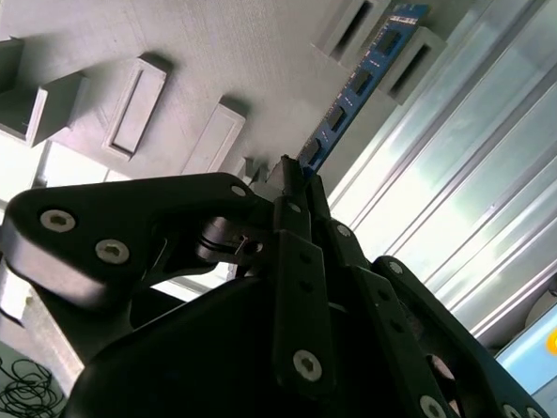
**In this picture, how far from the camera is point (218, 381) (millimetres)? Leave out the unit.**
62

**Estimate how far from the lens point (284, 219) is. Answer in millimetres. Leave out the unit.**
111

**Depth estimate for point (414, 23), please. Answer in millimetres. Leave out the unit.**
143

